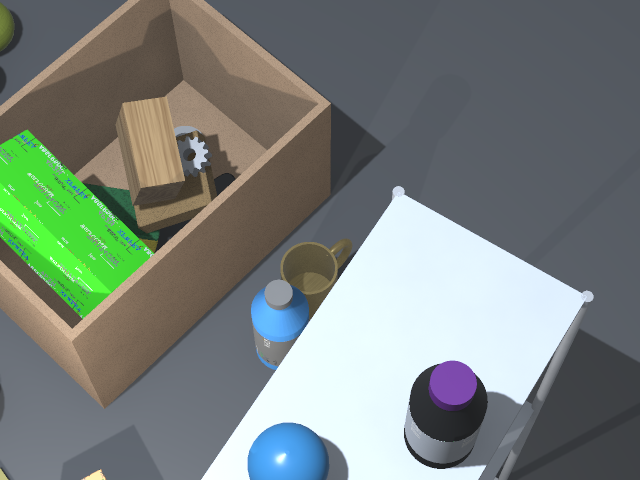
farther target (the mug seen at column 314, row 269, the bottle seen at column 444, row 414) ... the mug
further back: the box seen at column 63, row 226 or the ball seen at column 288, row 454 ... the box
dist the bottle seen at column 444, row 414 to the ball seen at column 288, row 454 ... 0.4 feet
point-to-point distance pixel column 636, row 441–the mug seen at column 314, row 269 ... 1.4 feet
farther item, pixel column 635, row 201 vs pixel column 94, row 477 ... pixel column 635, row 201
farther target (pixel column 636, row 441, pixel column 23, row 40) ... pixel column 23, row 40
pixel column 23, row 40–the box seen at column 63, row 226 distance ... 1.5 feet
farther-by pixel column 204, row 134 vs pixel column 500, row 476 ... 0.7 feet
